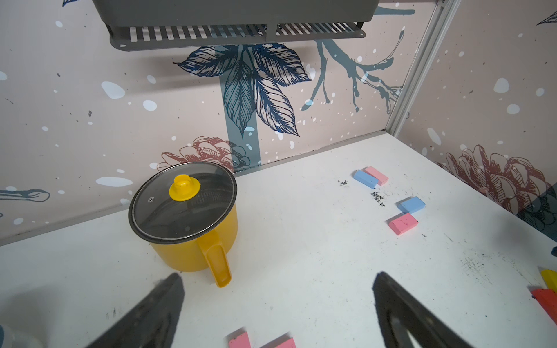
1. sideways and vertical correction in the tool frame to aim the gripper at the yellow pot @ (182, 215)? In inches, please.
The gripper should go 5.8 in to the left and 4.2 in down.
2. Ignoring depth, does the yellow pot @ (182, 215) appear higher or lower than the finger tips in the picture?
The yellow pot @ (182, 215) is higher in the picture.
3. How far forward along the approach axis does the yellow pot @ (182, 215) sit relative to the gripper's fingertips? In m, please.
Approx. 0.179 m.
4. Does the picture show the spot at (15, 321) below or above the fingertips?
In the picture, the spot at (15, 321) is below the fingertips.
